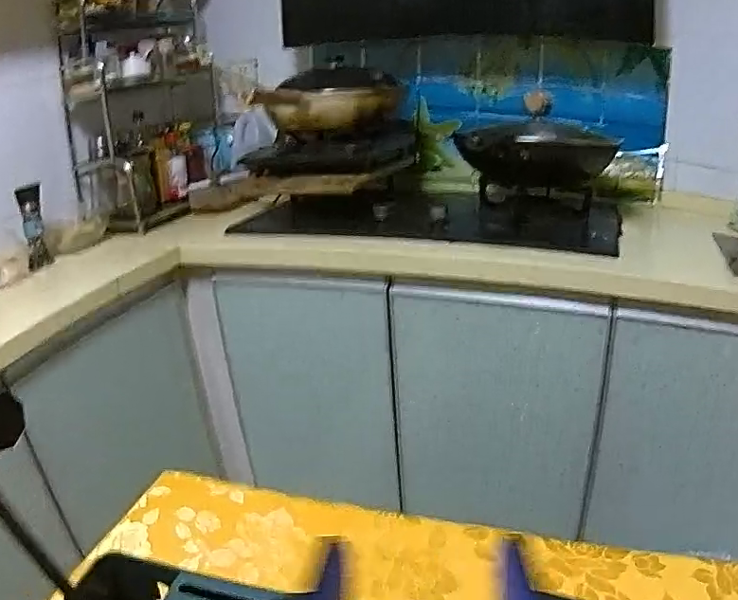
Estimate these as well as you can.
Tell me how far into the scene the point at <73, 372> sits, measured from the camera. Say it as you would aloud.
eight hundred eighty-six millimetres
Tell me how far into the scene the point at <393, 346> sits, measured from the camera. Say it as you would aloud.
one thousand five millimetres
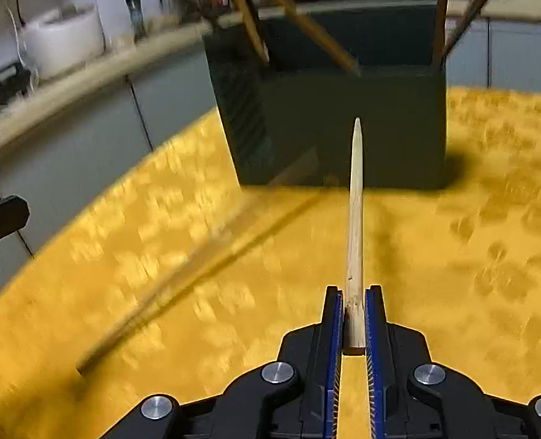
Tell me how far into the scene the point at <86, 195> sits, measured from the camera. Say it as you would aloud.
eight hundred forty-one millimetres
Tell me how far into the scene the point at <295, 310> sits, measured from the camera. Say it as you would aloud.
two hundred fifty-two millimetres
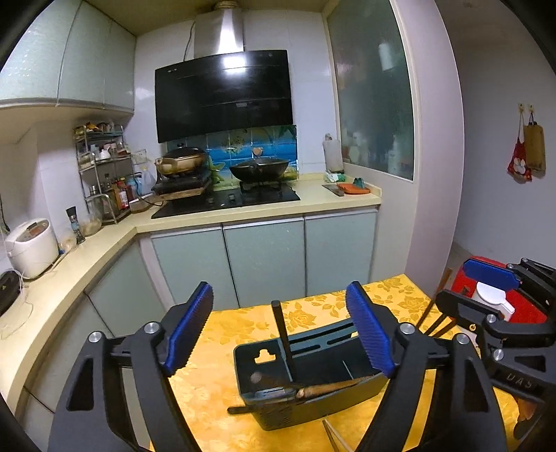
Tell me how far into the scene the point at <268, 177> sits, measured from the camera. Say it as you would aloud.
one thousand sixty-eight millimetres
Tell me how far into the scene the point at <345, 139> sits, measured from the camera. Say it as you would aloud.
one thousand two hundred fifty-six millimetres
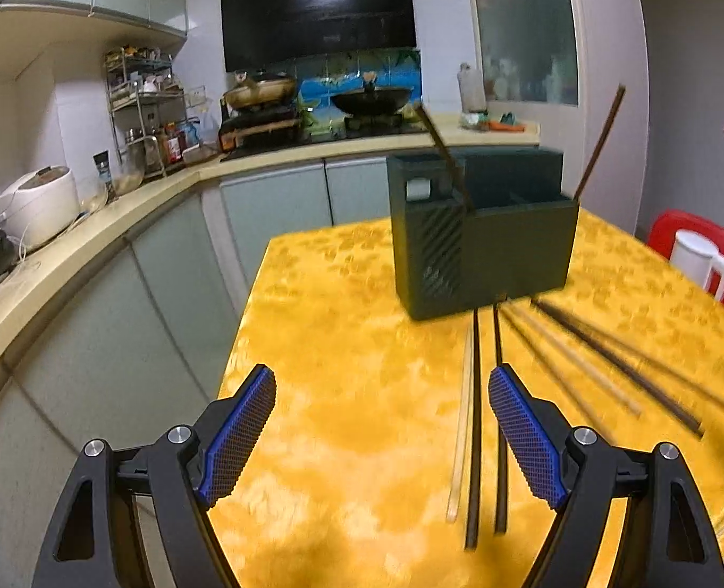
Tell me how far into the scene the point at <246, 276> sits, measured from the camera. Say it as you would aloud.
one thousand one hundred eighty-three millimetres
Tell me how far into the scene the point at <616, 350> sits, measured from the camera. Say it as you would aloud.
two hundred fifty-three millimetres
